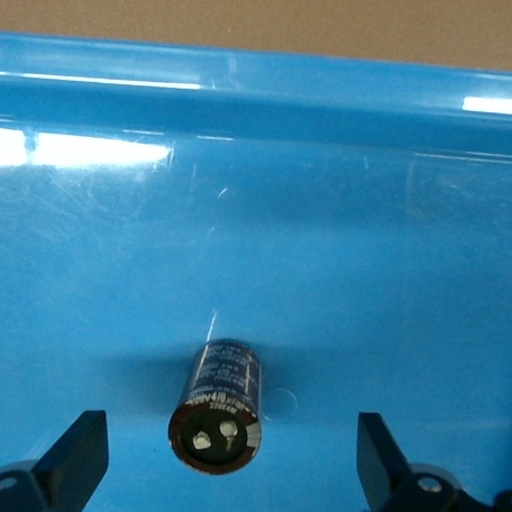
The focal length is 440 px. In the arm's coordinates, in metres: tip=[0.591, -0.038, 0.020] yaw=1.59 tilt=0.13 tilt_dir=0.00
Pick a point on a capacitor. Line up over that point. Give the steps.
Capacitor: at (215, 426)
Spot straight below the gripper: (232, 438)
Offset right in the image ~ -0.004 m
Offset up in the image ~ 0.018 m
Image right, in the arm's axes = (cos(yaw), sin(yaw)) = (cos(1.59), sin(1.59)) = (-0.019, 1.000)
Image up, in the arm's axes = (-sin(yaw), cos(yaw)) = (-1.000, -0.019)
Move = offset right * image right + offset up * image up = -0.004 * (-0.019, 1.000) + 0.018 * (-1.000, -0.019) = (-0.018, -0.004) m
New position = tip + move = (0.591, -0.038) + (-0.018, -0.004) = (0.573, -0.042) m
Distance to move = sqrt((-0.018)**2 + (-0.004)**2) = 0.018 m
Lined up before moving (within 0.02 m)? 0.018 < 0.02, so yes
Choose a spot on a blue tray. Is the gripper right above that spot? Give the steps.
Blue tray: at (392, 227)
Spot straight below the gripper: (232, 438)
Offset right in the image ~ 0.063 m
Offset up in the image ~ 0.076 m
Image right, in the arm's axes = (cos(yaw), sin(yaw)) = (cos(1.59), sin(1.59)) = (-0.019, 1.000)
Image up, in the arm's axes = (-sin(yaw), cos(yaw)) = (-1.000, -0.019)
Move = offset right * image right + offset up * image up = 0.063 * (-0.019, 1.000) + 0.076 * (-1.000, -0.019) = (-0.077, 0.062) m
New position = tip + move = (0.591, -0.038) + (-0.077, 0.062) = (0.514, 0.024) m
Distance to move = sqrt((-0.077)**2 + 0.062**2) = 0.099 m
Lined up (within 0.02 m)? 0.099 >= 0.02, so no
